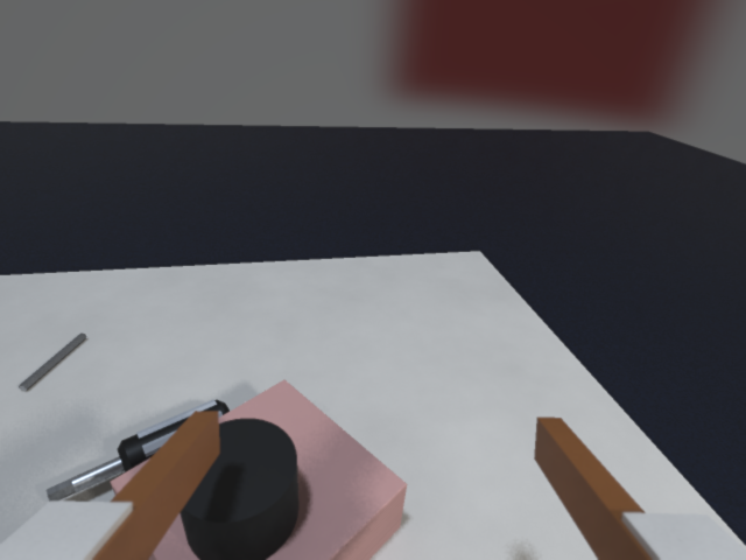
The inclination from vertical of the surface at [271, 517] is 0 degrees.
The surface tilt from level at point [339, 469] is 0 degrees.
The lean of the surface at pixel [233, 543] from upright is 0 degrees.
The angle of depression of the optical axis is 31 degrees.
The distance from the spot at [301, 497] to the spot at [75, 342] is 8.3 in.
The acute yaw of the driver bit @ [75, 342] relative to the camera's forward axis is 7 degrees.
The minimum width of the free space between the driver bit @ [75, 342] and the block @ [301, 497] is 4.8 in.
